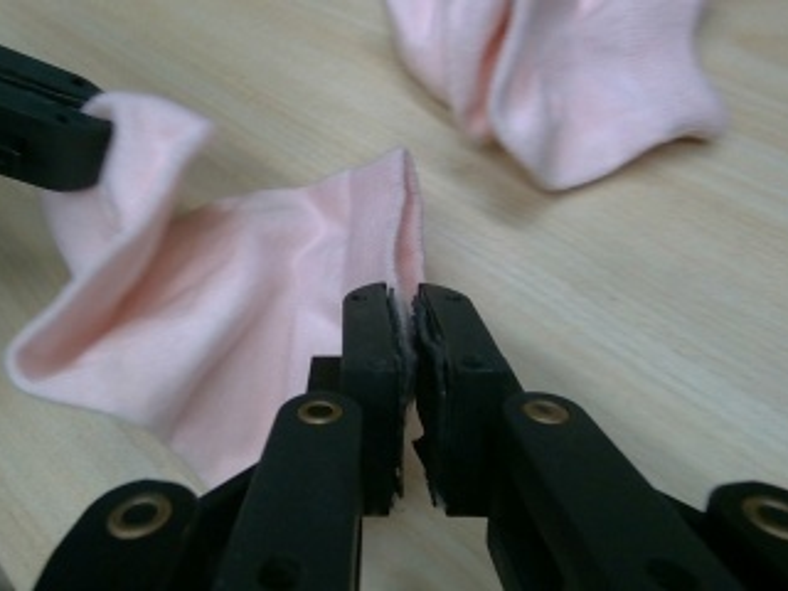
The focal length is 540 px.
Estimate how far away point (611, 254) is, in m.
0.139
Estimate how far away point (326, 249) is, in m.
0.131
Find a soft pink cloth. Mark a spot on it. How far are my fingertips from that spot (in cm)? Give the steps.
Where the fingertips would meet: at (398, 326), depth ≈ 11.2 cm
Soft pink cloth: at (565, 80), depth ≈ 15.2 cm
Ahead = object depth - fingertip depth = 15.2 - 11.2 = 4.0 cm
Right of the fingertips ≈ 5.1 cm
Down from the fingertips ≈ -6.8 cm
Distance = sqrt(ahead^2 + right^2 + down^2) = sqrt(4.0^2 + 5.1^2 + (-6.8)^2) = 9.4 cm
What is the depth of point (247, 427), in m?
0.108
